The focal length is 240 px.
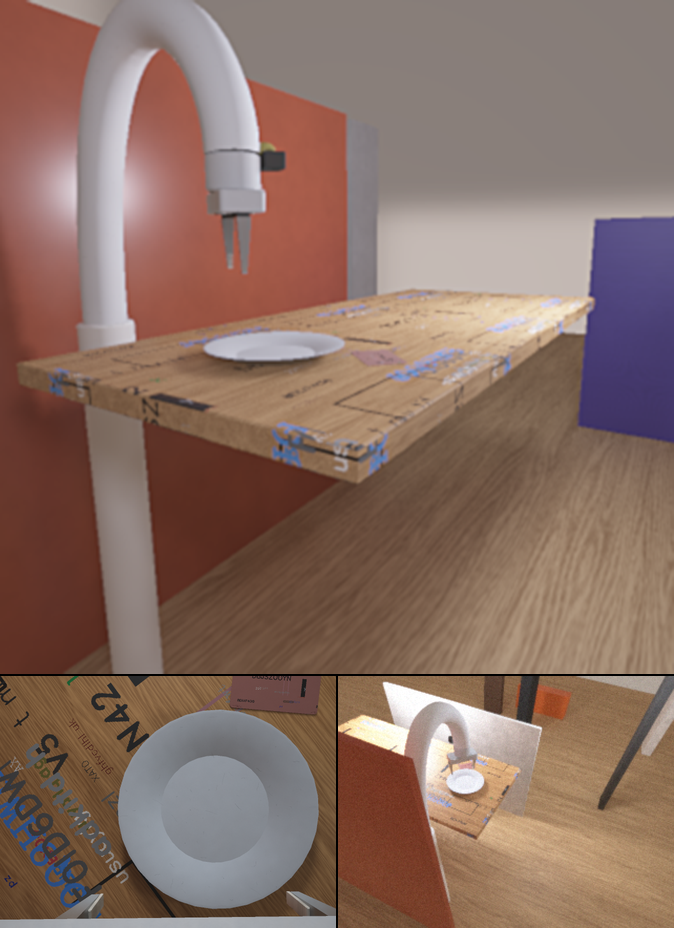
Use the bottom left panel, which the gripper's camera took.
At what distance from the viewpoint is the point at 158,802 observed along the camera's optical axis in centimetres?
24.0

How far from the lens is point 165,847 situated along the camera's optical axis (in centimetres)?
23.8

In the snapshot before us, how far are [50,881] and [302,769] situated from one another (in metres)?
0.275

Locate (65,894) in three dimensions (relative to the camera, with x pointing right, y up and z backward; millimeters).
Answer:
(-108, -97, -251)

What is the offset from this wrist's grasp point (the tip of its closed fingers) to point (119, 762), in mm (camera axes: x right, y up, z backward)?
(-64, 93, -118)

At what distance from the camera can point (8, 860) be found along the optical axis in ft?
0.831

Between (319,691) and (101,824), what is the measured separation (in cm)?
25.7

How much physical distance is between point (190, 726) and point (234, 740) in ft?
0.147

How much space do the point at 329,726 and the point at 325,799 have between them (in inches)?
2.85

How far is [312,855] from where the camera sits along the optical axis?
240 mm

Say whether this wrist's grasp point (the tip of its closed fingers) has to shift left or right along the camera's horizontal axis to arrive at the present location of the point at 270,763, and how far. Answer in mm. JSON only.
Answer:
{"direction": "right", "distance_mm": 84}

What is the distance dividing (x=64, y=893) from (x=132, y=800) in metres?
0.124

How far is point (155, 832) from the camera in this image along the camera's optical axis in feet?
0.781

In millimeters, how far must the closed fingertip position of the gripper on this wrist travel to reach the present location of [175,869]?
107

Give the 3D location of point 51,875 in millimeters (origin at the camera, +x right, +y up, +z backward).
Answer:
(-122, -77, -251)

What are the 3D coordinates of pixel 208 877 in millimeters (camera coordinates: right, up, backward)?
(40, -74, -234)

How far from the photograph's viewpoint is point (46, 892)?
0.252 m

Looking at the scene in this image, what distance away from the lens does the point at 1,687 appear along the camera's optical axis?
0.824 feet

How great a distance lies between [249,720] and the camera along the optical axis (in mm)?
224

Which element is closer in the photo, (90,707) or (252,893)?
(252,893)

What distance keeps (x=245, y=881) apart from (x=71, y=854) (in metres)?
0.178

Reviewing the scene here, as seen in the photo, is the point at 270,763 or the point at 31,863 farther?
the point at 31,863

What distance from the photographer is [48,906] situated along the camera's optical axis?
252 mm

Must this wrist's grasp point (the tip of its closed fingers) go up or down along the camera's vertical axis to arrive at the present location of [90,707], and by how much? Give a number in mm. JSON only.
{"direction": "up", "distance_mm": 149}
